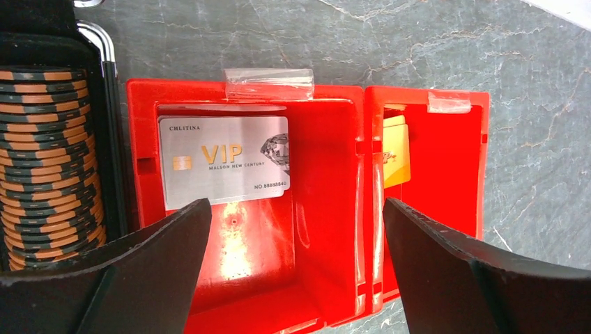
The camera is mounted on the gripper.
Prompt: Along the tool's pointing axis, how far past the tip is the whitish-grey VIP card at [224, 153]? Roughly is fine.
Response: 5 centimeters ahead.

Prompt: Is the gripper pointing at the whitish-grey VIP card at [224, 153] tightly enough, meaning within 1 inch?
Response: No.

